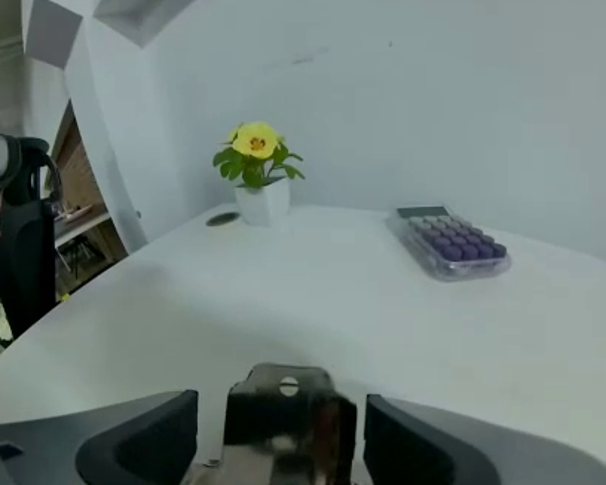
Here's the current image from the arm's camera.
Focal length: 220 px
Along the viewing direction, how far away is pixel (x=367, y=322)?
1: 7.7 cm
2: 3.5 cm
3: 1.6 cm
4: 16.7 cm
4
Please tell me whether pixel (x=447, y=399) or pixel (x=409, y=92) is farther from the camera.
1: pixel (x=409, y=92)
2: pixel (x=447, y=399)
1
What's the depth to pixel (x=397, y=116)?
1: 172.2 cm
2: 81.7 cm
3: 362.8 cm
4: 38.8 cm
4
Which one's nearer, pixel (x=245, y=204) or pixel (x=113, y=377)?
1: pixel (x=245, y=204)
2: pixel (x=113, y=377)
2
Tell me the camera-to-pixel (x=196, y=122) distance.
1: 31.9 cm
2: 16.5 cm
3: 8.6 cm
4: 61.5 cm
4
